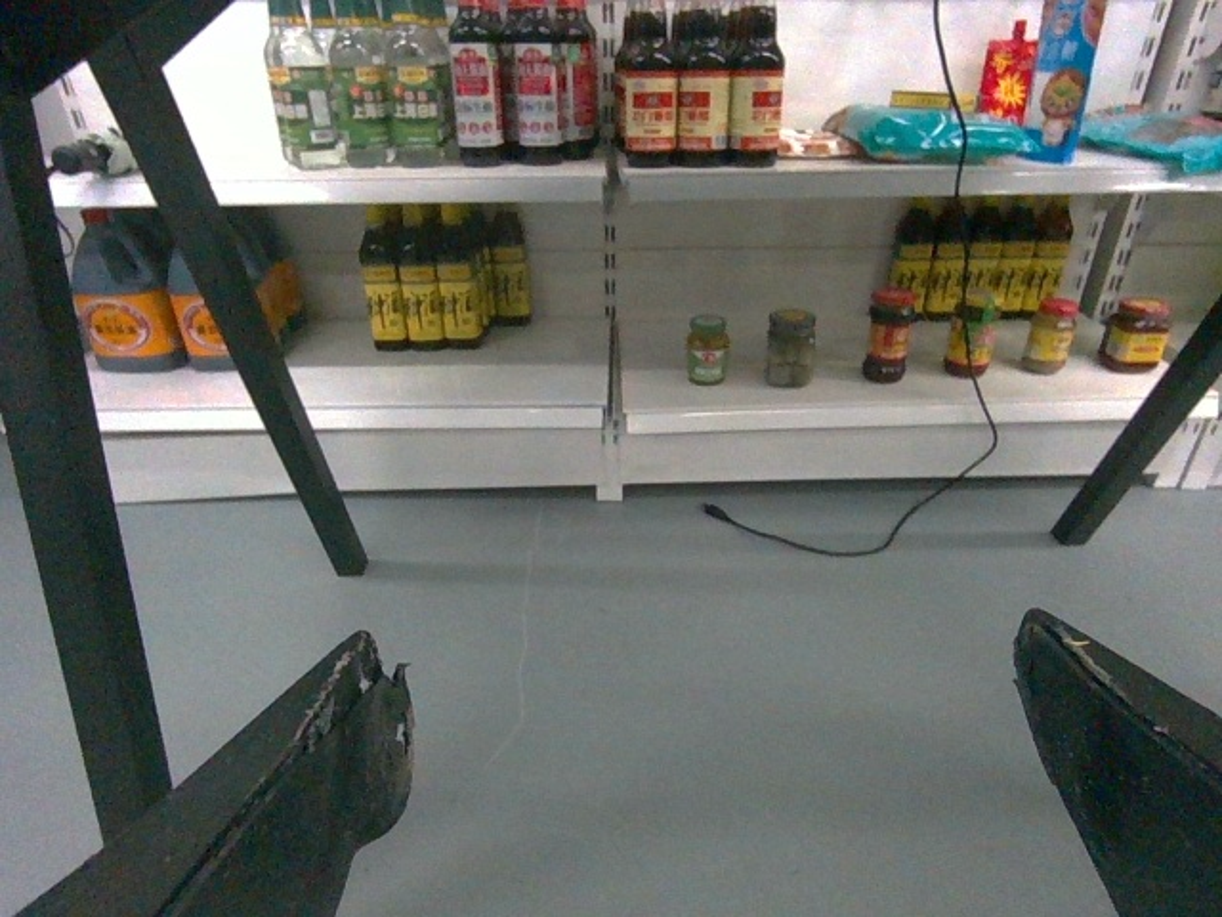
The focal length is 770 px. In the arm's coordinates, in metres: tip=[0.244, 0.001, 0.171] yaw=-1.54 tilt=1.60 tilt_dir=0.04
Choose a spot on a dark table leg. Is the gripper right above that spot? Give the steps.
Dark table leg: pixel (44, 383)
Spot straight below the gripper: below the image
Gap right in the image ≈ -0.315 m
Gap up in the image ≈ 0.301 m
Image right, in the arm's axes = (cos(yaw), sin(yaw)) = (cos(-1.54), sin(-1.54)) = (0.031, -1.000)
Image up, in the arm's axes = (-sin(yaw), cos(yaw)) = (1.000, 0.031)
Move = gap right × image right + gap up × image up = -0.315 × (0.031, -1.000) + 0.301 × (1.000, 0.031) = (0.291, 0.324) m
Target = tip + move = (0.244, 0.001) + (0.291, 0.324) = (0.535, 0.325) m
Length of the move = √(0.291² + 0.324²) = 0.435 m
Lined up (within 0.02 m)? 0.435 ≥ 0.02, so no
